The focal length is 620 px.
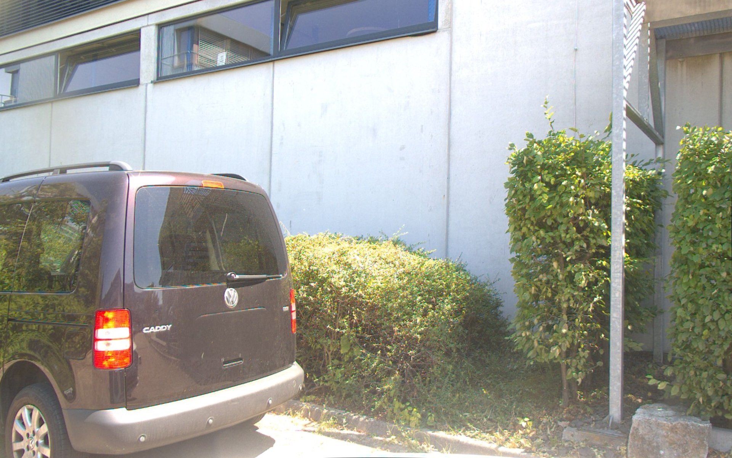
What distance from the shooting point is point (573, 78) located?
21.9 ft

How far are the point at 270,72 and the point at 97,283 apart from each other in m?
6.26

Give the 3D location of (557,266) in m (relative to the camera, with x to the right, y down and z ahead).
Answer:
(1.36, 0.29, 4.52)

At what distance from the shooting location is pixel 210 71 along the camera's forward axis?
9767 mm

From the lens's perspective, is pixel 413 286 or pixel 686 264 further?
pixel 413 286

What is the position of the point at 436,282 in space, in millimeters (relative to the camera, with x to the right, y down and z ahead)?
(549, 461, 5242)

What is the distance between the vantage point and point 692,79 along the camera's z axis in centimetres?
605

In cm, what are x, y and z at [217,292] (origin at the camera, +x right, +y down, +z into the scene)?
(-94, 39, 374)

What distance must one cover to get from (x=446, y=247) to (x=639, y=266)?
2.93m

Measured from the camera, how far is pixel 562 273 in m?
4.49

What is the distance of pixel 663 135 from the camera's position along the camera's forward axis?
19.5ft

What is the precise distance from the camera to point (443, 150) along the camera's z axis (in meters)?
7.45

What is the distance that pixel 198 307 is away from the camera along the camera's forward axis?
361 cm

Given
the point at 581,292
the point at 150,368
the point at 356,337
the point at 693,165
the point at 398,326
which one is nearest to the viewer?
the point at 150,368

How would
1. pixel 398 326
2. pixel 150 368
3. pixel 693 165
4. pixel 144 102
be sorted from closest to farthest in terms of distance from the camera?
pixel 150 368 < pixel 693 165 < pixel 398 326 < pixel 144 102

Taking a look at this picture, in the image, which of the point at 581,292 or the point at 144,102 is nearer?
the point at 581,292

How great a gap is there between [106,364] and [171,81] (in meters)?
7.52

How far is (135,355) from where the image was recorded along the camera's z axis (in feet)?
10.9

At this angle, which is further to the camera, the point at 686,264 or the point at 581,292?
the point at 581,292

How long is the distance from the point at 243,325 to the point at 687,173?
297cm

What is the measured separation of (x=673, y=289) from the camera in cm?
405

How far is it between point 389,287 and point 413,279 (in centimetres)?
25

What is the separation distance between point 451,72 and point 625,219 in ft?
12.1
